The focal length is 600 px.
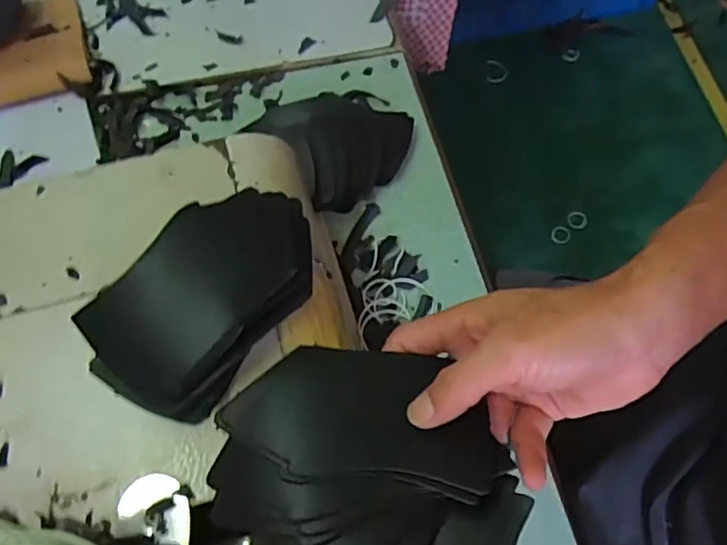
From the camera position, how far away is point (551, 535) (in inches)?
17.07

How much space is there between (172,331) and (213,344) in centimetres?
2.4

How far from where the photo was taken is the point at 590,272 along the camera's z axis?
156.5 cm

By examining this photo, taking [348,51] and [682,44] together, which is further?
[682,44]

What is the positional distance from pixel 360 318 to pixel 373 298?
0.078ft

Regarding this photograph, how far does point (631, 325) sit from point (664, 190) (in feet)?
5.256

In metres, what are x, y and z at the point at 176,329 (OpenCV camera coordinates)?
(-0.099, 0.030, 0.316)

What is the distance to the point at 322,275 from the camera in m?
0.372

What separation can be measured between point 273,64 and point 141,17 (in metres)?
0.170

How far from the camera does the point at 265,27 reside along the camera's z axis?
66.0 centimetres

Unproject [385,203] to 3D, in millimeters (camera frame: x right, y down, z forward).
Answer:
(20, -65, 560)

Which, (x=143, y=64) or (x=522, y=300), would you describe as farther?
(x=143, y=64)

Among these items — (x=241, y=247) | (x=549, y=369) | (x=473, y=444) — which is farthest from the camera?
(x=241, y=247)

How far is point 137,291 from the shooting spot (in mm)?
322

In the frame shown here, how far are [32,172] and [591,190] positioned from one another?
4.653 ft

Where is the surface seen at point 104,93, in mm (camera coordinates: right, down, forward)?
(-268, -185, 618)

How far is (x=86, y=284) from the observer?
14.18 inches

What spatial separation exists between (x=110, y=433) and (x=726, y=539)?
39.0 centimetres

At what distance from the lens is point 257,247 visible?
0.340 metres

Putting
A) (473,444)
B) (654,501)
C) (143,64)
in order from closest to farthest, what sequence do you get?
(473,444), (654,501), (143,64)

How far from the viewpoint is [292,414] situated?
31.1 cm

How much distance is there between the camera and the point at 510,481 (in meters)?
0.295

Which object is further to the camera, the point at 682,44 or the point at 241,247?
the point at 682,44
